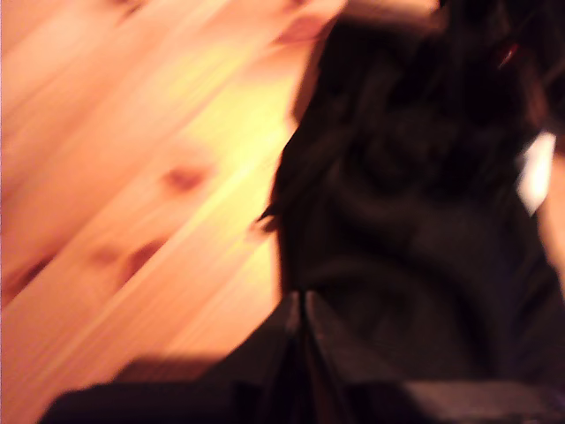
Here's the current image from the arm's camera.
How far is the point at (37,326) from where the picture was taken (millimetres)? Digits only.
255
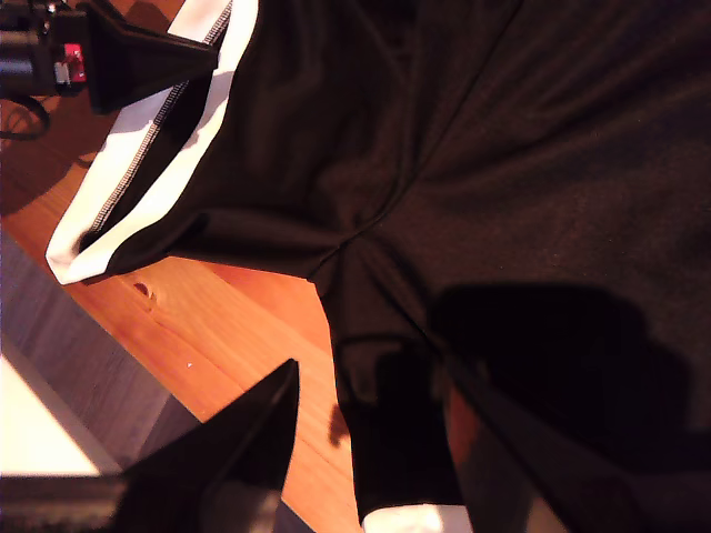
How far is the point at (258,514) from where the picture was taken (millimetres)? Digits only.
98
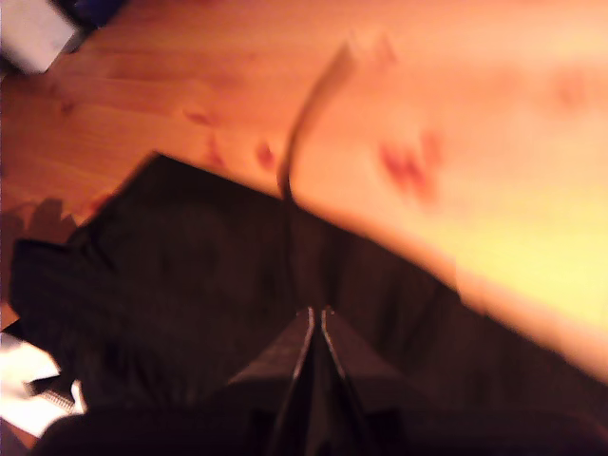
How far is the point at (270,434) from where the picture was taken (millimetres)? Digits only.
68
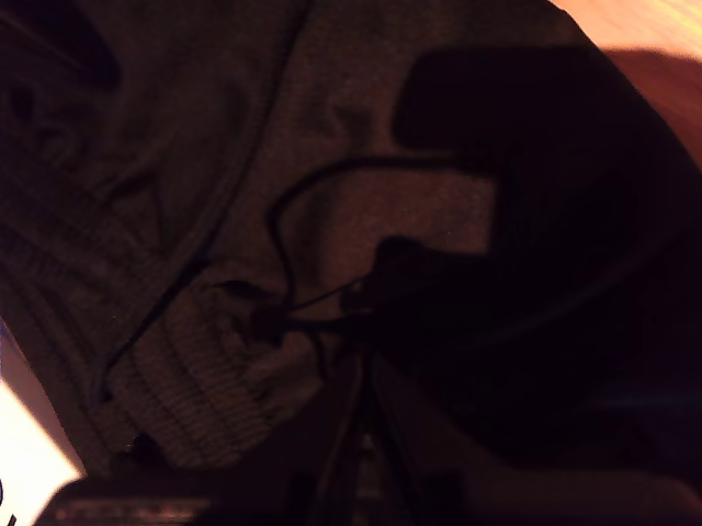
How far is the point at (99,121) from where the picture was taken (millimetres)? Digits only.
228
